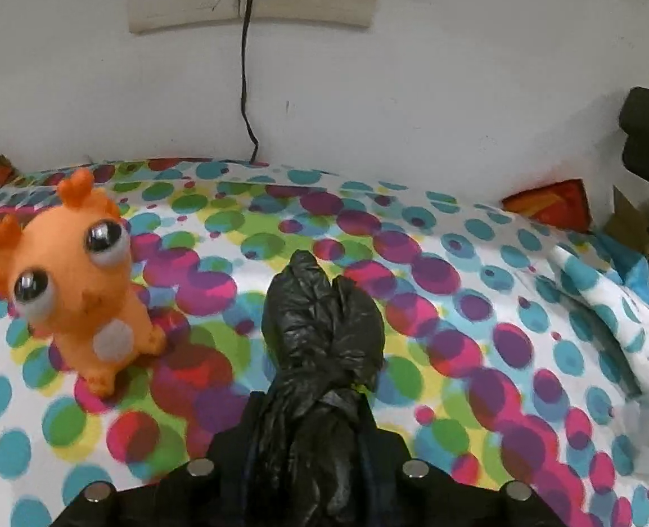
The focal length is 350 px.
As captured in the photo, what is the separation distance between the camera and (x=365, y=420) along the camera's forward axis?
0.089 metres

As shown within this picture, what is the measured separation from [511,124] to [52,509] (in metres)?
0.346

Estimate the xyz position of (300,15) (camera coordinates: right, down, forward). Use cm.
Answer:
(-1.3, -16.3, 18.2)

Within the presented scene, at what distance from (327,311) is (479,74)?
8.05 inches

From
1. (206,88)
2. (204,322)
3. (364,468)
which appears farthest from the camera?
(206,88)

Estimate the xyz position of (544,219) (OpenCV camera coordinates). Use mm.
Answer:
(191, -44, 255)

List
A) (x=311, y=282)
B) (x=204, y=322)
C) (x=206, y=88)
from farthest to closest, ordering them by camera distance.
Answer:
(x=206, y=88), (x=204, y=322), (x=311, y=282)

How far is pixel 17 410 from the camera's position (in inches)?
3.91

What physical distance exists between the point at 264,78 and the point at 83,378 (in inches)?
8.51

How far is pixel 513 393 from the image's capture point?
13.6 centimetres

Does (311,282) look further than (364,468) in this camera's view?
Yes

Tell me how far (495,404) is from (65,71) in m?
0.383

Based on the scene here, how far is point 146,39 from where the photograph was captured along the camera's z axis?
19.2 centimetres

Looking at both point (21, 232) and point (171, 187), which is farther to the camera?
point (171, 187)

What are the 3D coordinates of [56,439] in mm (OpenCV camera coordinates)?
(-110, 68, 96)

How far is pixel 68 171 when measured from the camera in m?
0.254

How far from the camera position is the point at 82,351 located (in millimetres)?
108

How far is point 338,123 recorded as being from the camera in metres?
0.238

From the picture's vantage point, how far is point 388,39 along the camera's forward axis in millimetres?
193

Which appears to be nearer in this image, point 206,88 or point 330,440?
point 330,440

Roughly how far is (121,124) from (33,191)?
0.108 meters

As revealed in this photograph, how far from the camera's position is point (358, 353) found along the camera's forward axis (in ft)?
0.344

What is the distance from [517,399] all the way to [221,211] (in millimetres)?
199
